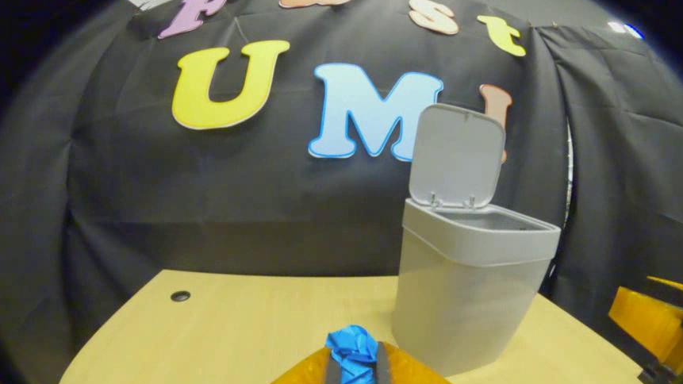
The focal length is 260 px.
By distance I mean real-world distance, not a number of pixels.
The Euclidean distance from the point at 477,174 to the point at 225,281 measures seventy-two centimetres.
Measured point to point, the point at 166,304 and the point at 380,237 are sixty-five centimetres apart.
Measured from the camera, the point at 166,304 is forty-seven centimetres away.
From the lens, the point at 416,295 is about thirty-five centimetres away.
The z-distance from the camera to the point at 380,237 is seventy-five centimetres.
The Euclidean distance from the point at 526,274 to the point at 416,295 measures eighteen centimetres.
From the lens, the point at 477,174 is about forty-seven centimetres away.
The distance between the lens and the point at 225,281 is sixty-three centimetres.
